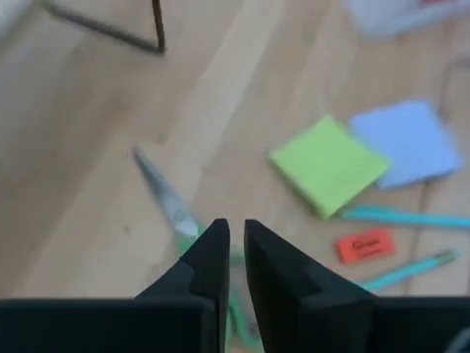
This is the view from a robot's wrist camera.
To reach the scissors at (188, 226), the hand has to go left.
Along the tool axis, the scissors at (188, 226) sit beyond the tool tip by 0.138 meters.
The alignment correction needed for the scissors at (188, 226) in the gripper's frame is 0.028 meters left and 0.072 meters down.
